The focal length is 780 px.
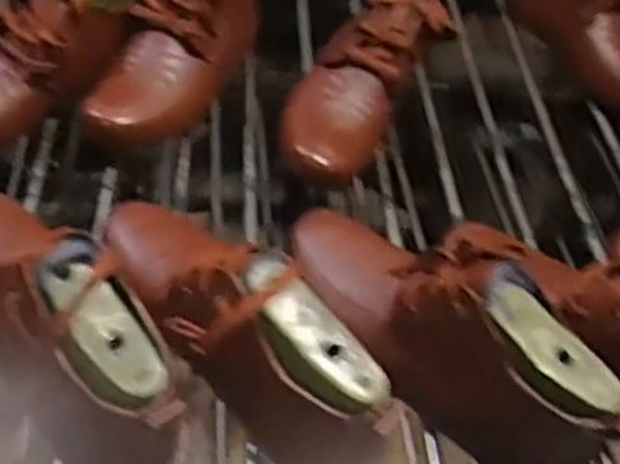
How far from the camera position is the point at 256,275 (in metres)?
0.494

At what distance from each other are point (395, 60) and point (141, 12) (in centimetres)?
24.8

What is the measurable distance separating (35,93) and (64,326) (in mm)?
329

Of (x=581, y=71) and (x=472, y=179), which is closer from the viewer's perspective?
(x=581, y=71)

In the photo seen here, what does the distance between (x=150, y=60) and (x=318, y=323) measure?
387 millimetres

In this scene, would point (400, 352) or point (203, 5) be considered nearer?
point (400, 352)

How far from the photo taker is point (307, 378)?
18.54 inches

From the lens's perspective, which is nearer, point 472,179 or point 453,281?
point 453,281

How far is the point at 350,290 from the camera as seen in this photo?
0.605m

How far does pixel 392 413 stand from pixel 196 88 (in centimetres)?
42.2

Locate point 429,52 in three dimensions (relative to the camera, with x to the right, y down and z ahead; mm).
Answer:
(230, -346, 1533)

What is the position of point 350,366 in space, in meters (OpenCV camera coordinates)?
(0.024, 0.081, 0.472)

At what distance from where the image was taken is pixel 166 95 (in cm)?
75.3

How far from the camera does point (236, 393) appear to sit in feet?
1.727

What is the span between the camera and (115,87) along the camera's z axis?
2.444ft

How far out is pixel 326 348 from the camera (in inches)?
18.81

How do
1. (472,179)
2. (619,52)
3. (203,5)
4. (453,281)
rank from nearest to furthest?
(453,281) < (203,5) < (619,52) < (472,179)

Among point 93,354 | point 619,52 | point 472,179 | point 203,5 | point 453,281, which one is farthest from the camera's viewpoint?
point 472,179

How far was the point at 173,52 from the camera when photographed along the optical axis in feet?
2.501

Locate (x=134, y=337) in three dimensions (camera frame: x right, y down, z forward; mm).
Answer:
(-105, 63, 463)

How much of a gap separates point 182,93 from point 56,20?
0.435 feet

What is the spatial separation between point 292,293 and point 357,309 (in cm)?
9.1

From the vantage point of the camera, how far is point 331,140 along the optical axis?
71.4 centimetres
